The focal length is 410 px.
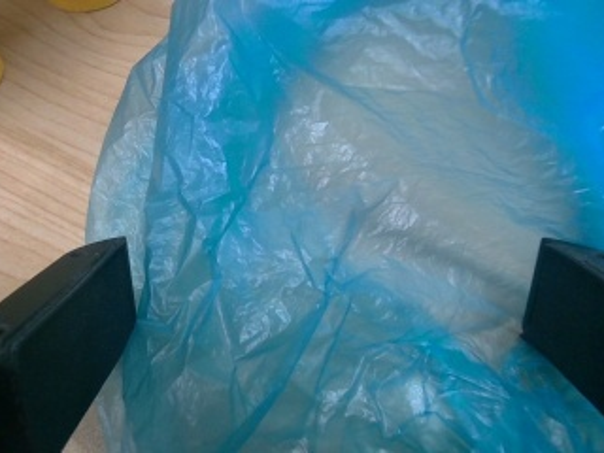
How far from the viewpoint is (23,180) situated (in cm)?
11.5

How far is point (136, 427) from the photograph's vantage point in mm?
79

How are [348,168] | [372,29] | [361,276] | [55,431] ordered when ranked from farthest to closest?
[372,29] → [348,168] → [361,276] → [55,431]

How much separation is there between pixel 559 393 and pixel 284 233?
2.54 inches

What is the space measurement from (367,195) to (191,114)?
52mm

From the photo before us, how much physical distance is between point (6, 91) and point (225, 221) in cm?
9.5

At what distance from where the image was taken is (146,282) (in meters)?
0.091

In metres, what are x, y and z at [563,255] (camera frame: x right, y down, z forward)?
(0.047, 0.005, 0.075)

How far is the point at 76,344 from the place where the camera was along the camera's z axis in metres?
0.066

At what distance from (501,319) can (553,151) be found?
44mm

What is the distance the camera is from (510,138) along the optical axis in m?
0.103

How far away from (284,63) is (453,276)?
83 mm

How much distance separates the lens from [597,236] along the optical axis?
0.093 m

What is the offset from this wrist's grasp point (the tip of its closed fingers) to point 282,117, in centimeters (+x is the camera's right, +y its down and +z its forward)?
(-1.2, -3.9, 1.1)

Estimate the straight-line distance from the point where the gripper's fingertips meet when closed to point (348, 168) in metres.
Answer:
0.024

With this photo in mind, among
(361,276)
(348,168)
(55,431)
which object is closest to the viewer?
(55,431)

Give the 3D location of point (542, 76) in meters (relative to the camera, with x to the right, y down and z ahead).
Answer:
(0.069, -0.043, 0.119)

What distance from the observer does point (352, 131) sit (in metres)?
0.125

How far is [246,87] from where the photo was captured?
0.401ft

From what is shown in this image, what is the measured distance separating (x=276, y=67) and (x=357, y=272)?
75 millimetres

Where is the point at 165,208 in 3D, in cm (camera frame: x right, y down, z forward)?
(-3.2, -0.4, 9.6)

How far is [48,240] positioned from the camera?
4.20 inches

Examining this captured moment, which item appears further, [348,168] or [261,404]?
[348,168]

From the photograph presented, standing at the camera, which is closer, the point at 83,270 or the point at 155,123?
the point at 83,270

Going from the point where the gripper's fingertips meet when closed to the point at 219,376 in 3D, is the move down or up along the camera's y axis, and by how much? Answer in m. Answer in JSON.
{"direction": "down", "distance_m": 0.023}

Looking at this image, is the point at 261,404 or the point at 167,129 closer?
the point at 261,404

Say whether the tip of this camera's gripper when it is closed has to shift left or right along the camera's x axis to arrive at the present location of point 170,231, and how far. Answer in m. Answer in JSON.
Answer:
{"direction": "left", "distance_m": 0.036}
